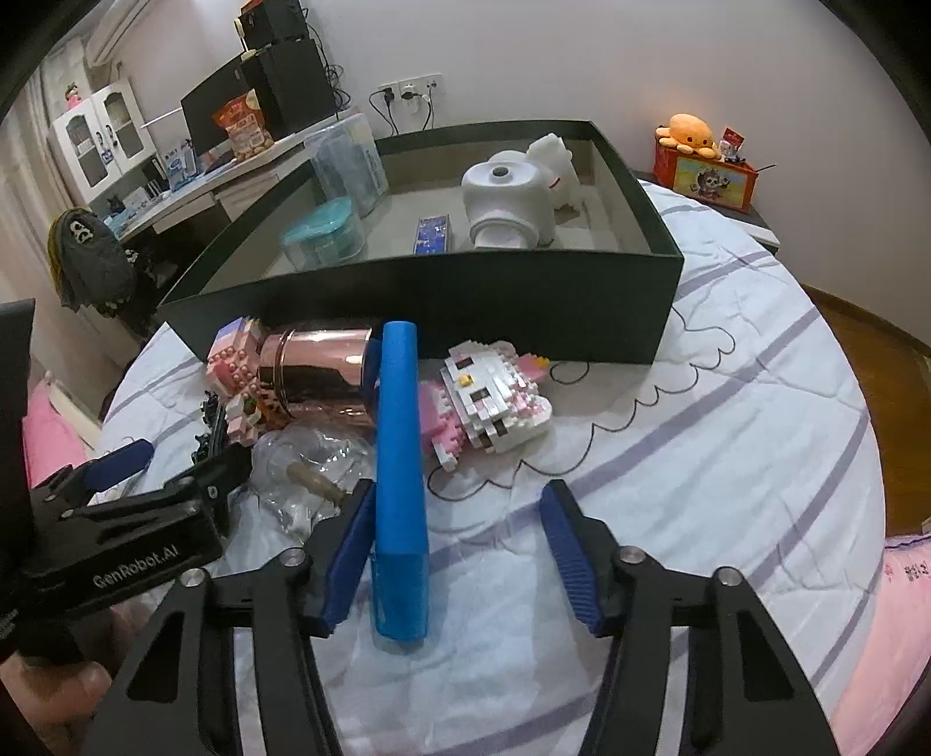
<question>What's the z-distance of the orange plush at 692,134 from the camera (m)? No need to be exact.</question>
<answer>0.65 m</answer>
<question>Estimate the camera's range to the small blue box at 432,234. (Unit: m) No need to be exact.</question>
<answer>0.20 m</answer>
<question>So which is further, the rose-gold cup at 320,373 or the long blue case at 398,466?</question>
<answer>the rose-gold cup</answer>
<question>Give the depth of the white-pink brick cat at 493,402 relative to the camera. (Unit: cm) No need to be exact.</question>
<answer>12 cm</answer>
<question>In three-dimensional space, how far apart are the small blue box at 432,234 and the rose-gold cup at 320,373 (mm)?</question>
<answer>122 mm</answer>
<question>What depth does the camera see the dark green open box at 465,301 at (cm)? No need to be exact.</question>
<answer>13 cm</answer>
